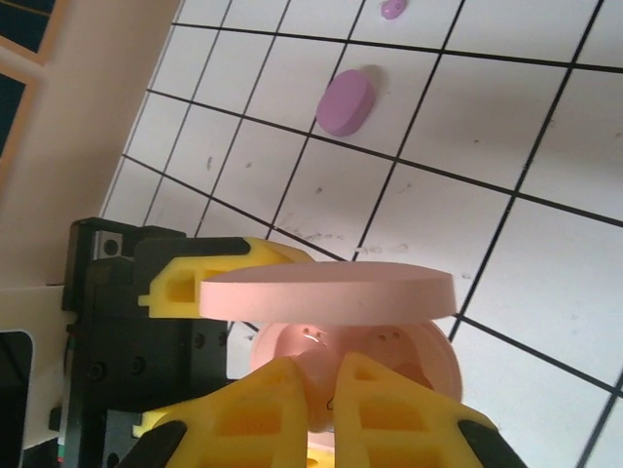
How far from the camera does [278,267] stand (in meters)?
0.094

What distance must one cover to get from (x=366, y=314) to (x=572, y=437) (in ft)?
0.848

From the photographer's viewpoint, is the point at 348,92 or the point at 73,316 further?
the point at 348,92

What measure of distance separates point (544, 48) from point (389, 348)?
297 mm

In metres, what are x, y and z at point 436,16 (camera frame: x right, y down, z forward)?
(0.111, -0.196, 0.337)

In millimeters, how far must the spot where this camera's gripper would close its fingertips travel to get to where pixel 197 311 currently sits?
47

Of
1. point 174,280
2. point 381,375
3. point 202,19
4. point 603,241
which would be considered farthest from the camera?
point 202,19

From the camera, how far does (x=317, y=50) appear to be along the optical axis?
15.77 inches

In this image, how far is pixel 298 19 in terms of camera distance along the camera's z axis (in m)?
0.421

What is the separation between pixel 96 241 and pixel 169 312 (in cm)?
4.7

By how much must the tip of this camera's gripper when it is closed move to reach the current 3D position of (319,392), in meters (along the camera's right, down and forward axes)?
(0.000, -0.002, -0.012)

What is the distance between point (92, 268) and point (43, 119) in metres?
0.530

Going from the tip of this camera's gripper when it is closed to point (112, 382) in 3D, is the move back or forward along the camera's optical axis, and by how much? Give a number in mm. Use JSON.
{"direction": "forward", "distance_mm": 36}

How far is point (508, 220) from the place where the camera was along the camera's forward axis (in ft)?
0.926

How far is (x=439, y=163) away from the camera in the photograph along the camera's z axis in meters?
0.316

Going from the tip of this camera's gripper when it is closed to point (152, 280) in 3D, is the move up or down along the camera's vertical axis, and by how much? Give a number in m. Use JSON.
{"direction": "up", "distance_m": 0.021}

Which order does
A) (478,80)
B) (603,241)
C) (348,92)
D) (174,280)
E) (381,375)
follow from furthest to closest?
1. (348,92)
2. (478,80)
3. (603,241)
4. (174,280)
5. (381,375)

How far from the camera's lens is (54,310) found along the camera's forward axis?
0.131 meters

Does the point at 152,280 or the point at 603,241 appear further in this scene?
the point at 603,241

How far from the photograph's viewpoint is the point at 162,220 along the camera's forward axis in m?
0.489

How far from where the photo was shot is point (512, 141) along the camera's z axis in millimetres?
289

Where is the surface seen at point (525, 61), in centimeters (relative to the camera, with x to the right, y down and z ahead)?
(16.5, -13.6, 29.3)

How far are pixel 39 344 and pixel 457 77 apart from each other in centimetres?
33.3

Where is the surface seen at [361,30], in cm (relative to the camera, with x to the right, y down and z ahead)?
(5.0, -20.3, 37.5)

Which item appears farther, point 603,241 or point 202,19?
point 202,19

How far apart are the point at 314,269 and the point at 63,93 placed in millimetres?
607

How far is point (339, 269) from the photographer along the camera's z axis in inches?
3.46
